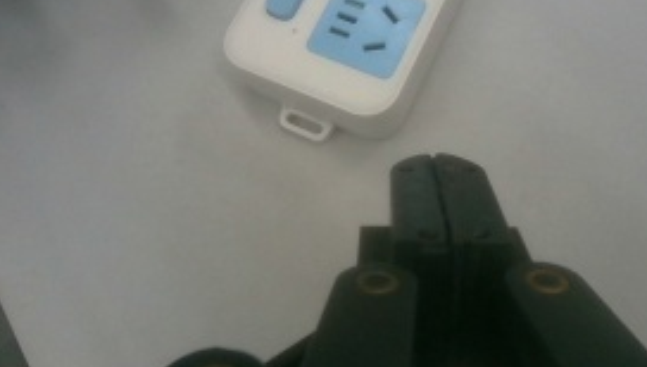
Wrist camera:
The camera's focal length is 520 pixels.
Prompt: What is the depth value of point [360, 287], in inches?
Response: 2.8 inches or so.

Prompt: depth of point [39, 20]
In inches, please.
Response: Roughly 9.8 inches.

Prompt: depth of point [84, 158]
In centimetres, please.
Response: Close to 22.8 centimetres.

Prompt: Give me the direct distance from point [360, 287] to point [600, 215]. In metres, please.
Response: They're about 0.144 metres apart.

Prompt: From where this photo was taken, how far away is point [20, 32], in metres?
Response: Point [20, 32] sits about 0.250 metres away.

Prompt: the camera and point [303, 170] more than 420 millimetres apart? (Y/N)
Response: N.

